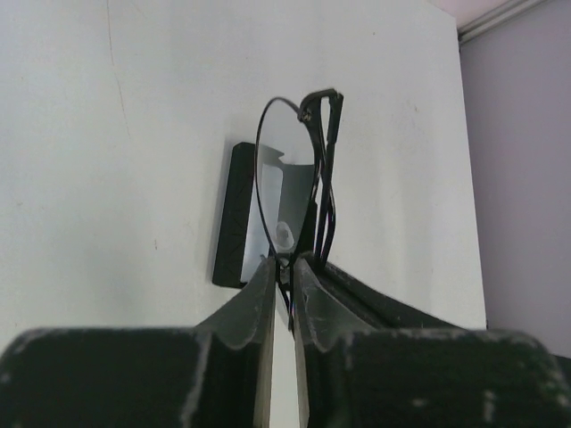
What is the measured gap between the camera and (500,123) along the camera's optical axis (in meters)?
0.73

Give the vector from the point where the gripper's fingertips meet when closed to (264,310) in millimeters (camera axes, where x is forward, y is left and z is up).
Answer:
(-60, 4, -6)

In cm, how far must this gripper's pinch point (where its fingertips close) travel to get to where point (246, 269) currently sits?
25.1

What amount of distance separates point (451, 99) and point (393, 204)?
0.977 feet

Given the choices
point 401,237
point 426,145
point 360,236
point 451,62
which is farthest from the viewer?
point 451,62

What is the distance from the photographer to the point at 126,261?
33.2 cm

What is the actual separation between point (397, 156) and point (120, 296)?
1.502ft

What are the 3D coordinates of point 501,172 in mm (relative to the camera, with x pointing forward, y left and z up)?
(729, -450, 93)

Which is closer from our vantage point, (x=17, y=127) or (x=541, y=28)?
(x=17, y=127)

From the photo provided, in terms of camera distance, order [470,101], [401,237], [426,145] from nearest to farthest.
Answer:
[401,237], [426,145], [470,101]

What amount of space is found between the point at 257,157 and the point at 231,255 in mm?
125

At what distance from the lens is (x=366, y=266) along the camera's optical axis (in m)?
0.51

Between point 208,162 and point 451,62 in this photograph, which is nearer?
point 208,162

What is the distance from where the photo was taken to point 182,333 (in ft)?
0.11

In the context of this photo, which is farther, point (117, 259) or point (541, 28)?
point (541, 28)

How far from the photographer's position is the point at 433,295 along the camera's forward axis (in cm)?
59.8

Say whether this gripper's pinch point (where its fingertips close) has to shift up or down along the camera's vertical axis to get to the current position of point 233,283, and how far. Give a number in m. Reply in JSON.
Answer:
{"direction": "down", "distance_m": 0.052}

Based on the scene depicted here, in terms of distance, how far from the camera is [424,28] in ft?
2.18

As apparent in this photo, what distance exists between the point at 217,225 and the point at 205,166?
6.7 centimetres

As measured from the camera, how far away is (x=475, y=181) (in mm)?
773

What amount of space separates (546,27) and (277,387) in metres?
0.80

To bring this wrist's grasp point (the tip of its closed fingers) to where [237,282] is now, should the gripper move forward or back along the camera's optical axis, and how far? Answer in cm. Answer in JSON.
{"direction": "forward", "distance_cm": 21.6}

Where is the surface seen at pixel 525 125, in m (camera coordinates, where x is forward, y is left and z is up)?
(0.695, -0.476, 0.184)

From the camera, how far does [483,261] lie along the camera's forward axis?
2.484 ft

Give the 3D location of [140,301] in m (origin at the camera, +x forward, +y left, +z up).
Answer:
(0.335, 0.143, -0.082)

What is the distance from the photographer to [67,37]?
0.32m

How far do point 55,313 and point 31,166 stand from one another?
12.8cm
